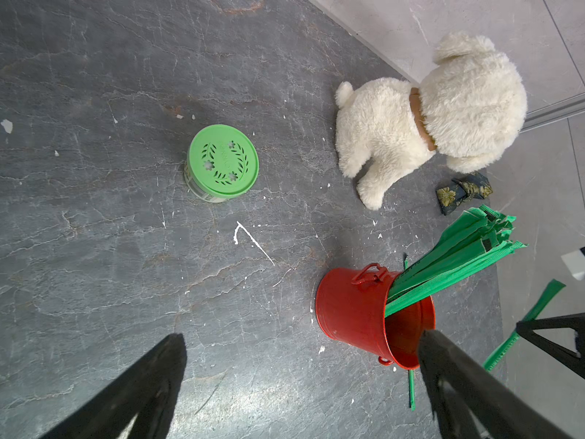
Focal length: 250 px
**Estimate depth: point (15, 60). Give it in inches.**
The depth is 8.2 in.

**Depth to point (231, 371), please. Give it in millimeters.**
Its depth is about 270 mm.

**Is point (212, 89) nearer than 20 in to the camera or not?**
yep

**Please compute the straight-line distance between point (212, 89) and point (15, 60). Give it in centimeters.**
Roughly 16.0 cm in a straight line.

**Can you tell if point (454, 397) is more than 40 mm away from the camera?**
yep

